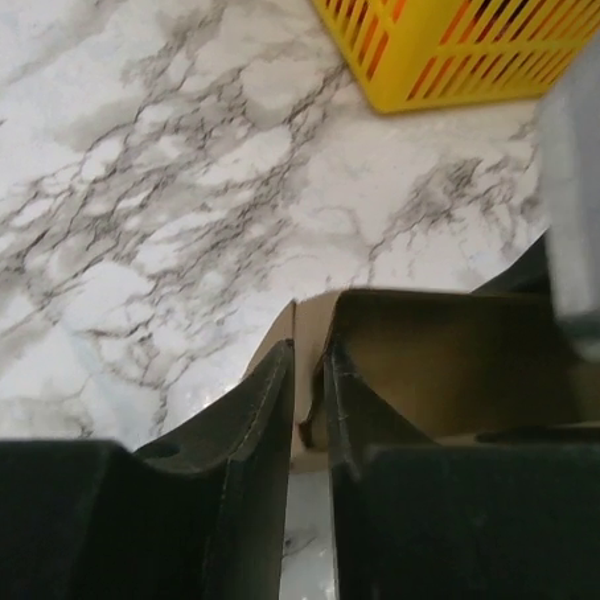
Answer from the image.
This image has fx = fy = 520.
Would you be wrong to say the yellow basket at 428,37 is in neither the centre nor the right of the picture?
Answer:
Yes
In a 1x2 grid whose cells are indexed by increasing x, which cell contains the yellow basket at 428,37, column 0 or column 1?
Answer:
Column 1
